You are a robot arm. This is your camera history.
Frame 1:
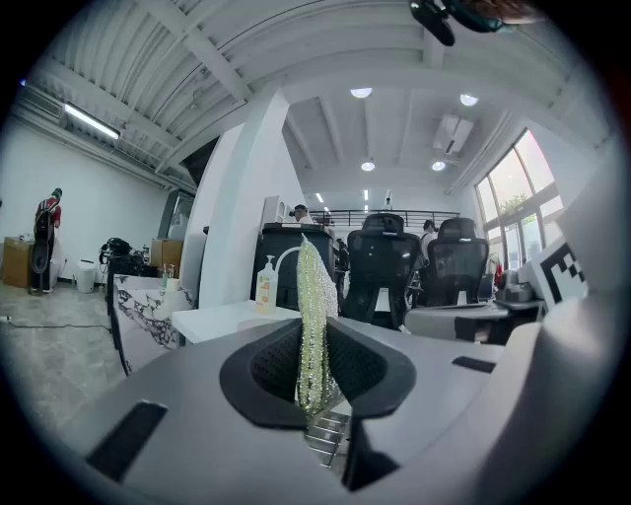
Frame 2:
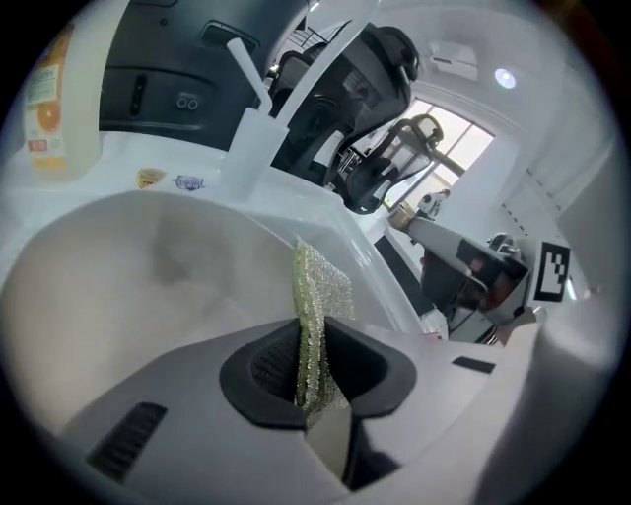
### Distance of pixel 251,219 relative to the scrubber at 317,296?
13.0cm

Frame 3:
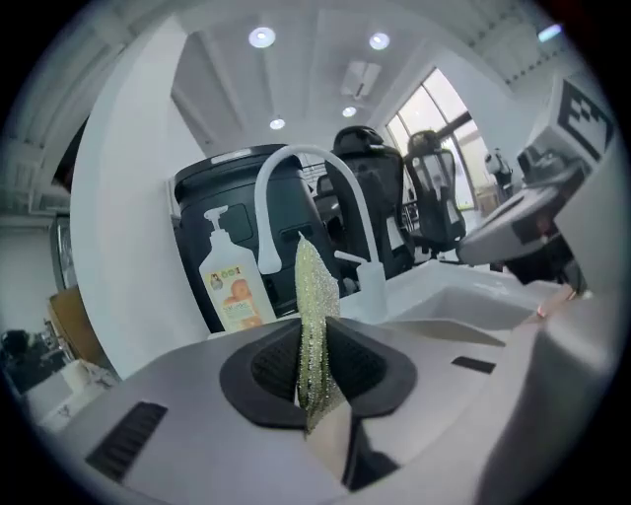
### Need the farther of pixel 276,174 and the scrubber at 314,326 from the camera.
pixel 276,174

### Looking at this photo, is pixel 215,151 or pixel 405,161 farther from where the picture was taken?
pixel 215,151

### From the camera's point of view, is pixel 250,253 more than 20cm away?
yes

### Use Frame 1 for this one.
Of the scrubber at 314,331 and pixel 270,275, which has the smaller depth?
the scrubber at 314,331

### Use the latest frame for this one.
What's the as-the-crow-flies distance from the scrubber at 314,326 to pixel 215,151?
599.3cm

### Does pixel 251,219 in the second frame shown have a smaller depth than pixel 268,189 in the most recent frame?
yes

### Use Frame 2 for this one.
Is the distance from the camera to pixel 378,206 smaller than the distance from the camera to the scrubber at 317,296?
no

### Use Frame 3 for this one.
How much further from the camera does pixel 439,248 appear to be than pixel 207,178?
48.7cm

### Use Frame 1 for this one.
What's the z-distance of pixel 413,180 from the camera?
493.2cm

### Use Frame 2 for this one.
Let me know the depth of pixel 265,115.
12.6cm

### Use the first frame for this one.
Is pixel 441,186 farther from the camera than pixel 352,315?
yes

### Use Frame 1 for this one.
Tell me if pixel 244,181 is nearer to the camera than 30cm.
no

